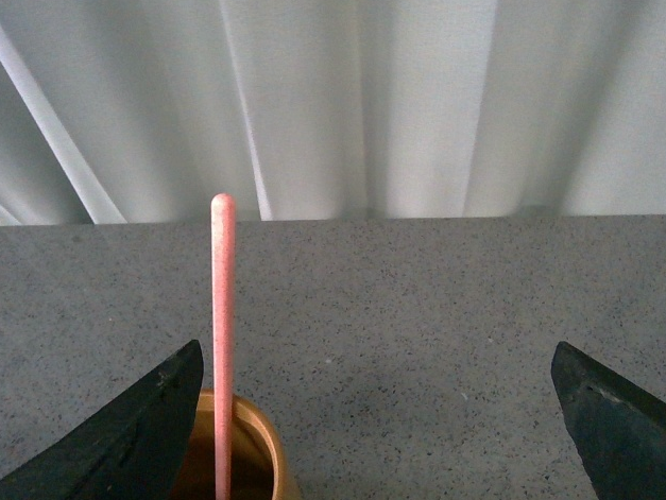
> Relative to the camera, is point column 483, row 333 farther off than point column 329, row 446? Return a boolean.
True
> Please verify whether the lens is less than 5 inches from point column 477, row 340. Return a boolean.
False
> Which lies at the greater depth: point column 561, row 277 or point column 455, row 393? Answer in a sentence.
Comparing point column 561, row 277 with point column 455, row 393, the object at greater depth is point column 561, row 277.
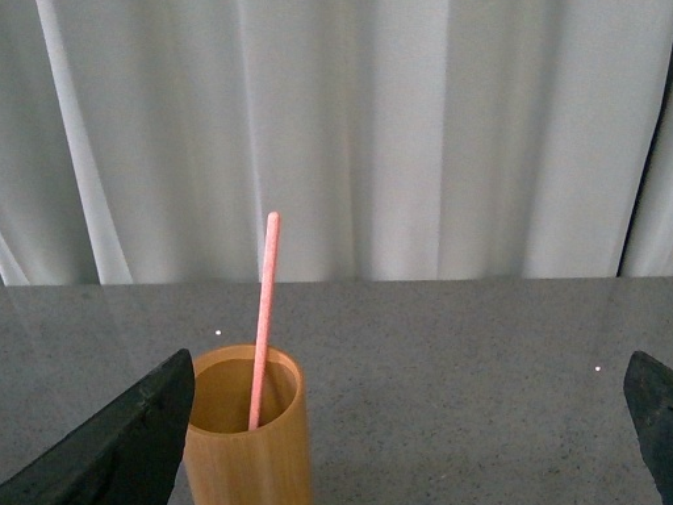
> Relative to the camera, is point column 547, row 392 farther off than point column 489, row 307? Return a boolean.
False
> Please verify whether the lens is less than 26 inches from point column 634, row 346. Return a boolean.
True
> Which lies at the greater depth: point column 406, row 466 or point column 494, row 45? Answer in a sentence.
Comparing point column 406, row 466 with point column 494, row 45, the object at greater depth is point column 494, row 45.
